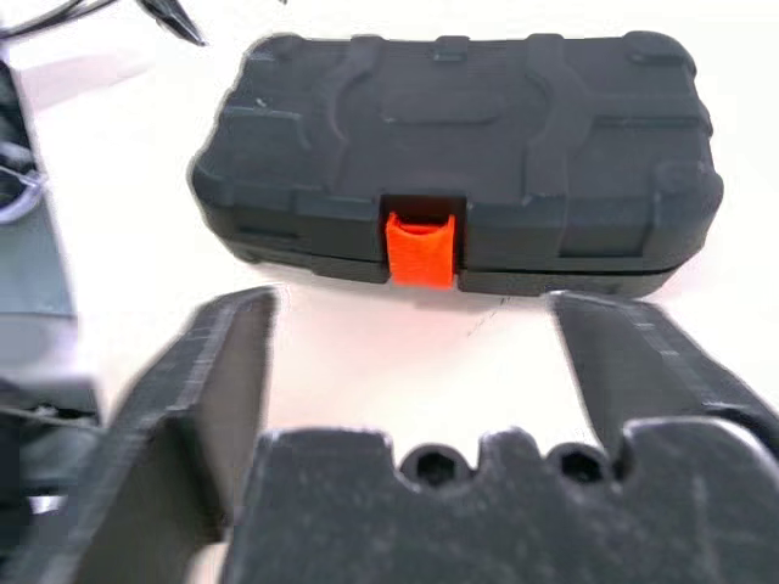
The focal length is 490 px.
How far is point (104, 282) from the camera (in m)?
0.260
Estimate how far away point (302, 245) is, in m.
0.207
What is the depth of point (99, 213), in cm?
28.9
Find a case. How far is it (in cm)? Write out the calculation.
Location: (487, 122)
Endpoints: (191, 168), (712, 162)
Span in the image = √((712 - 191)² + (168 - 162)²) = 521 px
True span ≈ 21.2 cm
Distance = focal length × true span / span in the image = 490 × 21.2 / 521 = 19.9 cm
